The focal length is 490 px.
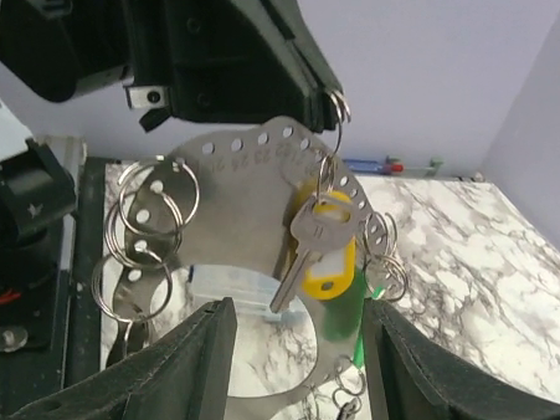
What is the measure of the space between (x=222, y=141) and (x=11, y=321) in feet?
1.368

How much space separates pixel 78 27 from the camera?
295 mm

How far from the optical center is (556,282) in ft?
2.342

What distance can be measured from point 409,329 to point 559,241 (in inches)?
32.50

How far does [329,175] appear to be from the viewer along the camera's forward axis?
17.0 cm

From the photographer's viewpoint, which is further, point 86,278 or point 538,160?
point 538,160

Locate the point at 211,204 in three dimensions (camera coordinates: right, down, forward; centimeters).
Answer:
(-2.2, -0.2, 16.5)

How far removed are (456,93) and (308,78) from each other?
786 mm

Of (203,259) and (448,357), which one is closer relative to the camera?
(448,357)

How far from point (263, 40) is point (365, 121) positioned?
712 millimetres

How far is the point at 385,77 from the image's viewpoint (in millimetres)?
820

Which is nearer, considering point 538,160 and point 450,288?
point 450,288

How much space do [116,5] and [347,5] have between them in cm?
52.1

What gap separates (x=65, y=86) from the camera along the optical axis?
313mm

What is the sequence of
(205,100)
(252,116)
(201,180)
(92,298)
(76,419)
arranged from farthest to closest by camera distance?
1. (92,298)
2. (205,100)
3. (252,116)
4. (201,180)
5. (76,419)

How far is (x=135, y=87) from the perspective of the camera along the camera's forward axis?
0.223m

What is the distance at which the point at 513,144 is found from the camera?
0.911 meters

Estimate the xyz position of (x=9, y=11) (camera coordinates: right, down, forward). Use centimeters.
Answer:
(-15.7, -11.5, 30.2)

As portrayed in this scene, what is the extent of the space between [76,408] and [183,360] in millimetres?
27

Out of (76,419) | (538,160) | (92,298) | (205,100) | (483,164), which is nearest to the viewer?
(76,419)

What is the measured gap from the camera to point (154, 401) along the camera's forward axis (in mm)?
79

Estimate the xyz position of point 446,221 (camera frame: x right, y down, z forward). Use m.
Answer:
(0.275, 0.019, 0.789)

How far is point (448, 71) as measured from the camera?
840mm
